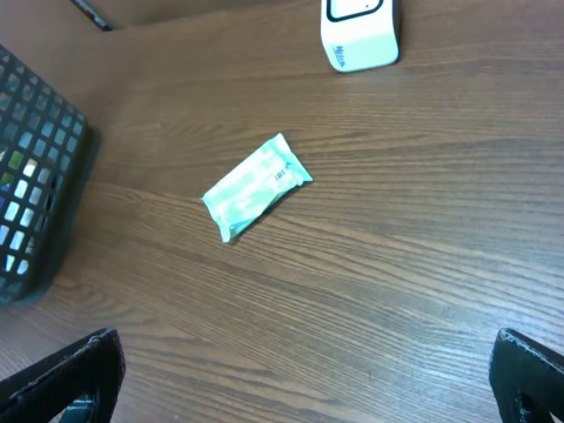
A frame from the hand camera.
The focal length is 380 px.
### If you measured from the camera, would the spot at (x=54, y=340) or the spot at (x=424, y=60) be closer?
Pretty sure it's the spot at (x=424, y=60).

### The spot at (x=49, y=47) or the spot at (x=499, y=88): which one is farther away from the camera?
The spot at (x=49, y=47), by depth.

### Which one is less deep in the scene, the spot at (x=259, y=331) or the spot at (x=537, y=192)?
The spot at (x=537, y=192), it seems.

### How far into the scene is the spot at (x=123, y=67), counting from the camera?
Somewhere near 81.7 cm.

### How far is the spot at (x=49, y=47) to the spot at (x=499, y=88)?
108.5 cm or so.

